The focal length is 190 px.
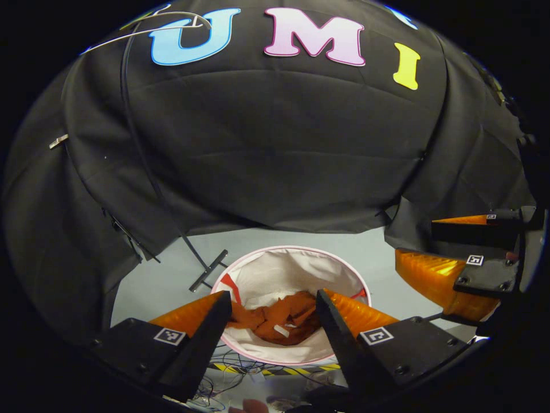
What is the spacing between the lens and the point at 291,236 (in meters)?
1.122

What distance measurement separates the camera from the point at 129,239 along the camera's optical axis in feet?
2.645

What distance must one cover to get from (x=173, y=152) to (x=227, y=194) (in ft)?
0.964

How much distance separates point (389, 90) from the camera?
1.454ft

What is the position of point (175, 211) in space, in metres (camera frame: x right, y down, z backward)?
(-0.480, 0.025, -0.793)

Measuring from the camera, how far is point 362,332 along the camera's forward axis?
68mm

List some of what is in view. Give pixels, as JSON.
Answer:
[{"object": "laundry hamper", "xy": [289, 304]}]

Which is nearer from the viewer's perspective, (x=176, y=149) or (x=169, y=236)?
(x=176, y=149)

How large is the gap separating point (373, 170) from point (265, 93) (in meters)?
0.596

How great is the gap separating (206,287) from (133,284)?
20.44 inches

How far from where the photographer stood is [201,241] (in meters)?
1.081

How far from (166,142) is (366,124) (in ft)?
2.390

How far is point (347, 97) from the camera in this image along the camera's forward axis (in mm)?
474

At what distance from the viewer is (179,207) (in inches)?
30.58

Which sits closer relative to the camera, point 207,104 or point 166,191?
point 207,104

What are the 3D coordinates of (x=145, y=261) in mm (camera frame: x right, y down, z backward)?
(-843, 403, -920)

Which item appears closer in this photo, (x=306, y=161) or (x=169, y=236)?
(x=306, y=161)

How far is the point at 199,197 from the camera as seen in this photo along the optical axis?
0.741m
